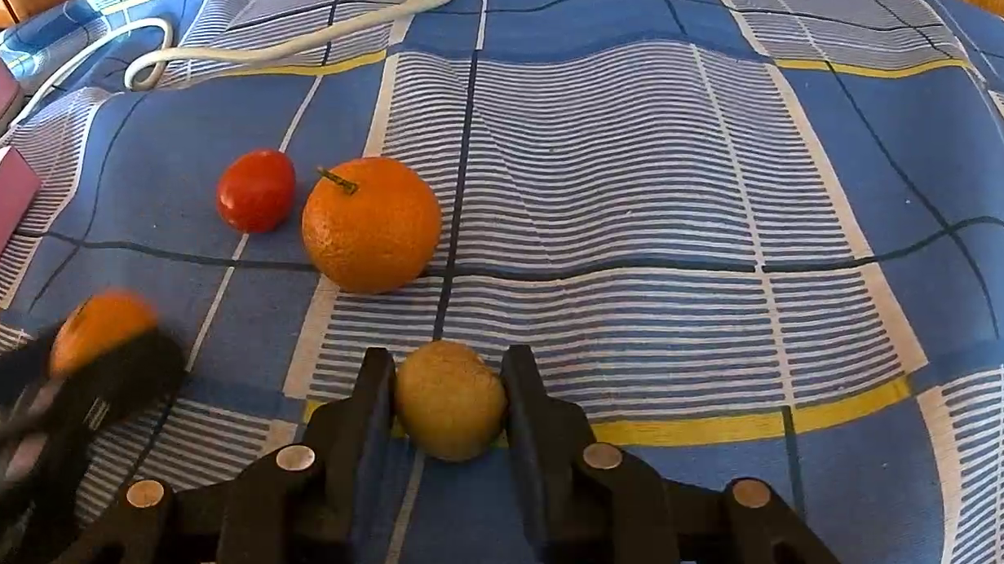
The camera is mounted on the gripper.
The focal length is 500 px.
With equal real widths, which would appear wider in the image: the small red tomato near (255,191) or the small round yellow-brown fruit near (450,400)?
The small round yellow-brown fruit
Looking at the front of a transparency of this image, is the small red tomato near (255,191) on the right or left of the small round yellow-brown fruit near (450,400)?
Left
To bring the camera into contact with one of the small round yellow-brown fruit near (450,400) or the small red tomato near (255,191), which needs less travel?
The small round yellow-brown fruit
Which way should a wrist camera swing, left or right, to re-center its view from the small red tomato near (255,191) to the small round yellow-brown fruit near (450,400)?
Right
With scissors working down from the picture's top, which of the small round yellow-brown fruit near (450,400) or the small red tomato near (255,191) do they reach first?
The small red tomato
